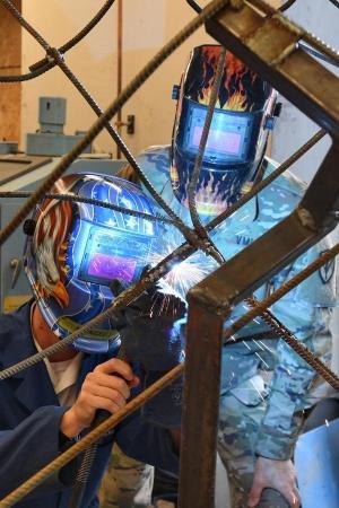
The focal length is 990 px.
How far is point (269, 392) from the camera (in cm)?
223.0
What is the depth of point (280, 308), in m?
2.237
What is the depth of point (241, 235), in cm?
218.8
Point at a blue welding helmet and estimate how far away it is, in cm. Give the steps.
Location: (87, 253)
Edges: (62, 336), (107, 176)
Apparent size = sqrt((107 - 62)**2 + (336 - 176)**2) = 166 px
True size ~ 29.0 cm
Distance from the camera = focal length * true size / apparent size = 990 * 29.0 / 166 = 173.0 cm
